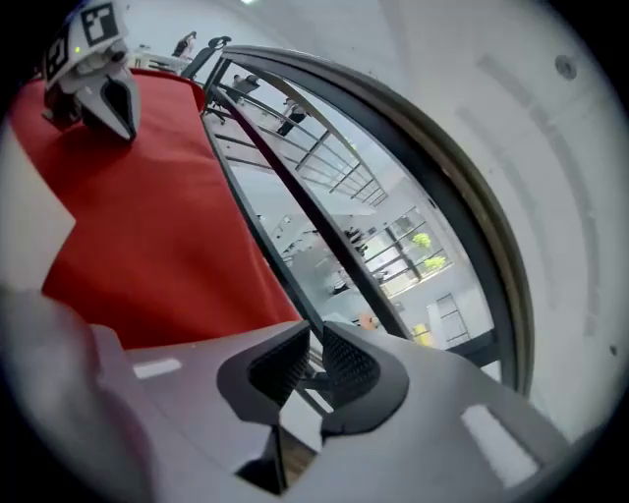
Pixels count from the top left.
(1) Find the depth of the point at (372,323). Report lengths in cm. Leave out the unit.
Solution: 494.8
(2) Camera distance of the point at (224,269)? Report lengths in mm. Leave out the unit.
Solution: 125
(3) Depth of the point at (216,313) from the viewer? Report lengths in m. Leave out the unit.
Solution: 0.100
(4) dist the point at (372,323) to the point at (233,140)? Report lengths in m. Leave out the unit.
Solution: 6.020
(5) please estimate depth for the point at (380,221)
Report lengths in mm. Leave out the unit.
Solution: 7044
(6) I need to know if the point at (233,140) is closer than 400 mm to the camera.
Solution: No
